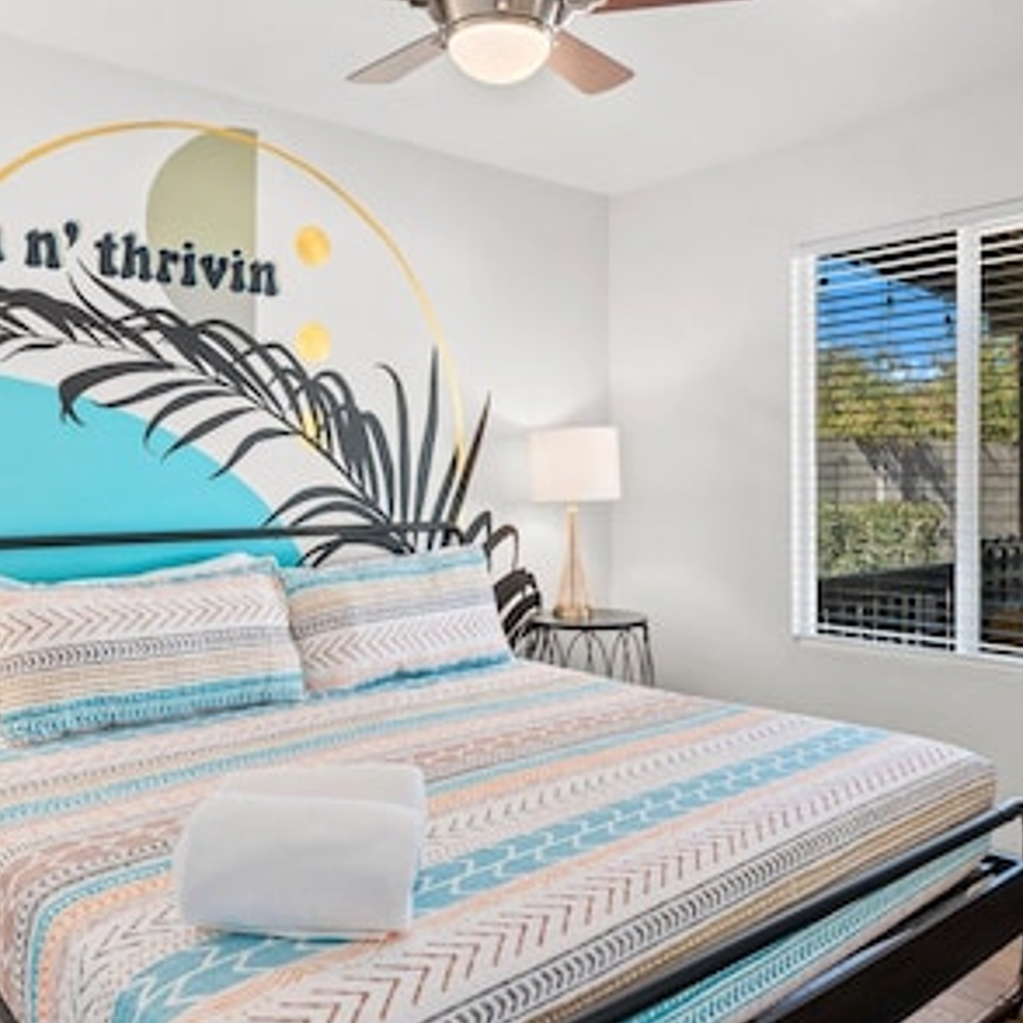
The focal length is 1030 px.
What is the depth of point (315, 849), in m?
1.45
